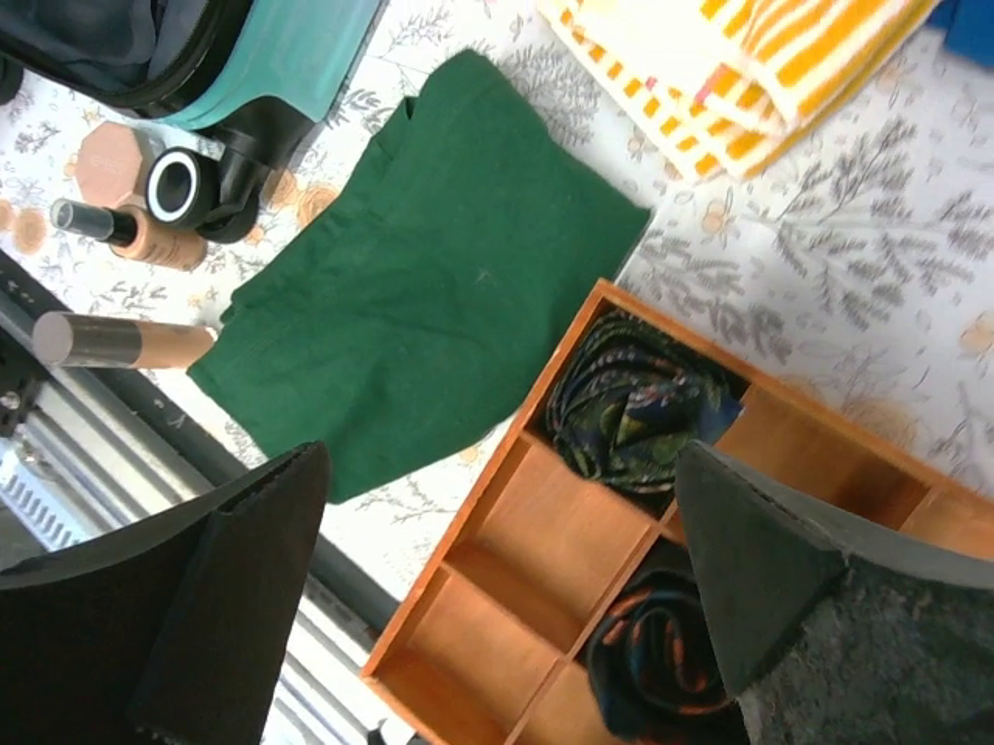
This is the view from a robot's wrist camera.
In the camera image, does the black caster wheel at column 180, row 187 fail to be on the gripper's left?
no
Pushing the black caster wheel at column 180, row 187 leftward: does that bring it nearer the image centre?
no
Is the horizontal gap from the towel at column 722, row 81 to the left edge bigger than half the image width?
yes
